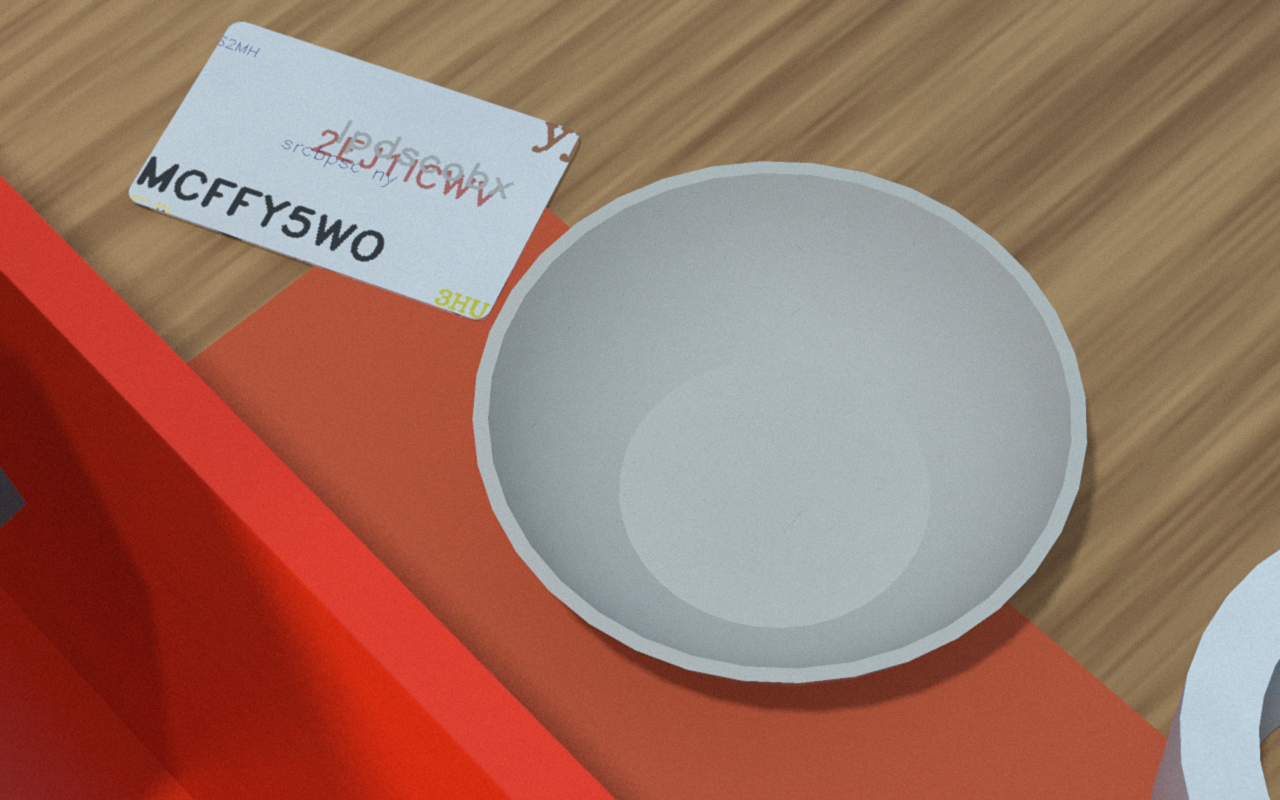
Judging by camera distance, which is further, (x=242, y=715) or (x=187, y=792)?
(x=187, y=792)

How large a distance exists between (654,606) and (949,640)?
0.213 ft

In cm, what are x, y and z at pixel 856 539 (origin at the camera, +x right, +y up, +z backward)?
(4.4, -2.8, -63.4)

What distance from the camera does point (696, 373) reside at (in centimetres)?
65.5

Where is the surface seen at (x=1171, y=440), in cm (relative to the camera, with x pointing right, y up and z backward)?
(11.1, -0.8, -65.3)

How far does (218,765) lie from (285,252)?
0.483 feet

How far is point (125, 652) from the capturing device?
22.47 inches

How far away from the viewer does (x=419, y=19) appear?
2.342 ft

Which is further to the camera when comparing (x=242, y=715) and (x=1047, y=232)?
(x=1047, y=232)

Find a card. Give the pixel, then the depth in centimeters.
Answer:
(356, 169), 68.8 centimeters

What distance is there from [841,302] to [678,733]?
0.100 metres

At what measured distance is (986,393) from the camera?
63.8cm

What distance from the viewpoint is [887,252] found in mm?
648

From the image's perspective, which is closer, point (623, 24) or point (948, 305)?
point (948, 305)

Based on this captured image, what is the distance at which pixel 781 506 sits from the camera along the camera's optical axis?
638 mm

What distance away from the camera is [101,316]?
1.525ft

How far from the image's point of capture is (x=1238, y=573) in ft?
2.087

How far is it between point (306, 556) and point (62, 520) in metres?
0.114
